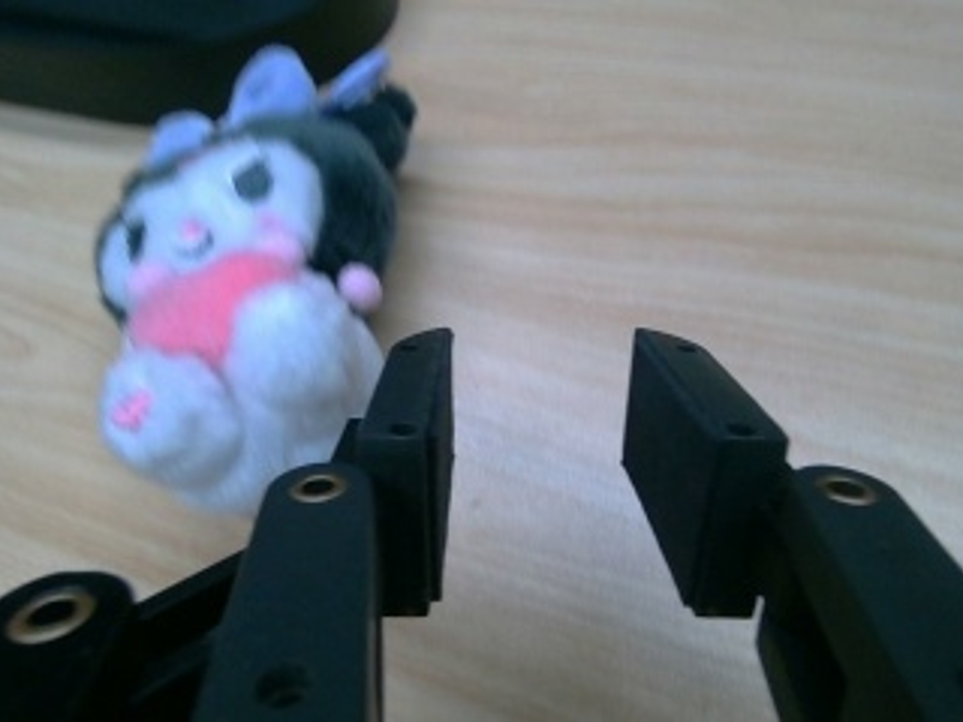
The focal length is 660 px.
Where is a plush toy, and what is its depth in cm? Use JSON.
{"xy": [245, 236], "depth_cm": 13.7}
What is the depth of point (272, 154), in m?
0.15
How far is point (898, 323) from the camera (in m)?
0.17
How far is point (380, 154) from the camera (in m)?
0.17
